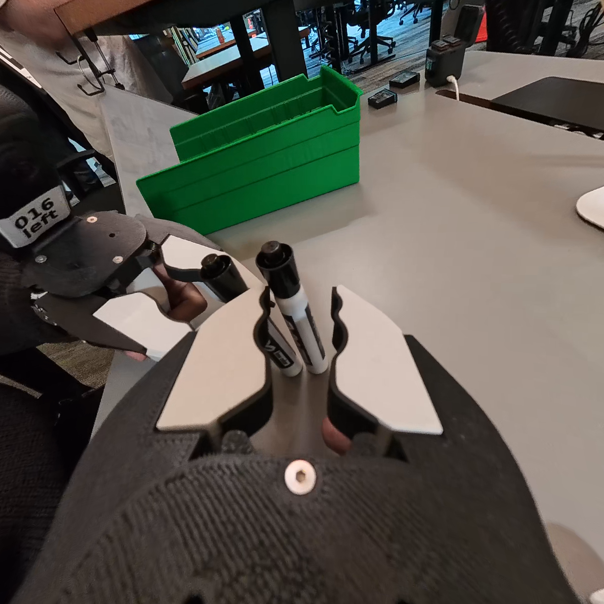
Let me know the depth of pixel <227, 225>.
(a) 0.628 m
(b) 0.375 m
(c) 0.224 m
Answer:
(b) 0.375 m
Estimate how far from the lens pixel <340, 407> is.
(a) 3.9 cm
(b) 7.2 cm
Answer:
(b) 7.2 cm
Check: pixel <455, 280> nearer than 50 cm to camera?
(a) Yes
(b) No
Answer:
(a) Yes
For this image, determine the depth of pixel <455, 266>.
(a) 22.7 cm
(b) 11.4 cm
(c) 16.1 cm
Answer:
(a) 22.7 cm
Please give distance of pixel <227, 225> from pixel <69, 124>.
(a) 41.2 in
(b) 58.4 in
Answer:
(b) 58.4 in
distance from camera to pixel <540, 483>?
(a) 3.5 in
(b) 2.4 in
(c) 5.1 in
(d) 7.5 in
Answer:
(c) 5.1 in
